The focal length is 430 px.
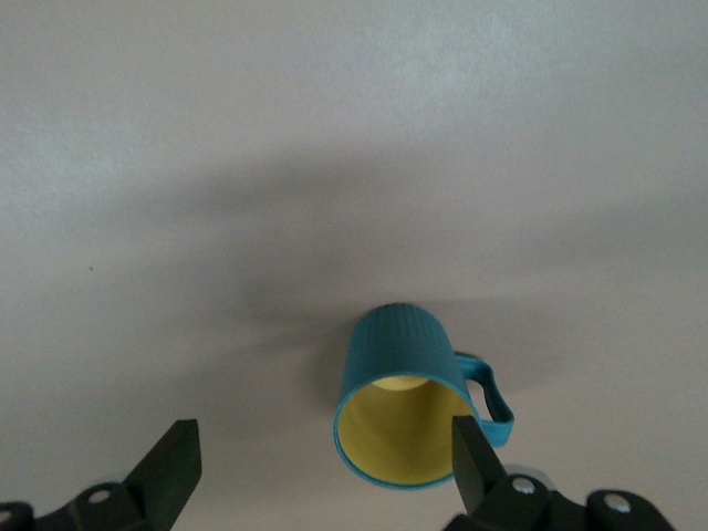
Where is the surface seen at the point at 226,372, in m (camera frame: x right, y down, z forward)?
(-0.106, 0.086, 0.349)

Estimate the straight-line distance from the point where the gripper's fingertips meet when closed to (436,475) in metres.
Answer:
0.14

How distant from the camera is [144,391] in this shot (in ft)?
1.18

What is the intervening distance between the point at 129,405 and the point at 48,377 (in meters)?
0.07

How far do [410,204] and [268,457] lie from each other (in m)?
0.25

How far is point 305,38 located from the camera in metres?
0.27

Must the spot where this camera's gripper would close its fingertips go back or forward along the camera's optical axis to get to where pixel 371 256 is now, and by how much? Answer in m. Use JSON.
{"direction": "forward", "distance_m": 0.148}

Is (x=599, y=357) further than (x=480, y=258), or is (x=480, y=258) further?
(x=599, y=357)

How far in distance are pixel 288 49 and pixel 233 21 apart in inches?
1.46

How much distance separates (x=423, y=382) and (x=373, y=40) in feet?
0.81

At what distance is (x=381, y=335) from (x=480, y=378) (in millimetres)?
97

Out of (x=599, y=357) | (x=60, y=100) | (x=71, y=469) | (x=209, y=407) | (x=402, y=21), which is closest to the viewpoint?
(x=402, y=21)

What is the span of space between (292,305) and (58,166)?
7.60 inches

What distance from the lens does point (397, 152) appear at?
0.29m

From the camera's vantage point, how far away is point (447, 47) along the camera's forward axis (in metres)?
0.26

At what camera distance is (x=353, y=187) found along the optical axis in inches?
11.64

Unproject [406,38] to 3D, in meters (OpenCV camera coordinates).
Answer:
(0.031, -0.142, 0.264)

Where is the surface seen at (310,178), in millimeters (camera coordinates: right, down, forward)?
(-32, -61, 295)

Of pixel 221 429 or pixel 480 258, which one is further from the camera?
pixel 221 429

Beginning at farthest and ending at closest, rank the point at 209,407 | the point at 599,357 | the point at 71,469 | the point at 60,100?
1. the point at 71,469
2. the point at 209,407
3. the point at 599,357
4. the point at 60,100

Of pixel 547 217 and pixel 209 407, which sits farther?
pixel 209 407

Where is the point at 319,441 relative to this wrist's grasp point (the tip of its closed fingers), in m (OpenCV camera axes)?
(-0.021, 0.091, 0.205)

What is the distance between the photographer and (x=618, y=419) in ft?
1.14

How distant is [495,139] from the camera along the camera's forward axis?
28.1 centimetres

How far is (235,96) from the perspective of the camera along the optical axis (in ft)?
0.92

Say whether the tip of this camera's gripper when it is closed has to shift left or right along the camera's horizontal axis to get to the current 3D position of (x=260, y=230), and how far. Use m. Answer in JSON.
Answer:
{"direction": "left", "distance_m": 0.058}

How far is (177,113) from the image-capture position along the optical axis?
0.934ft
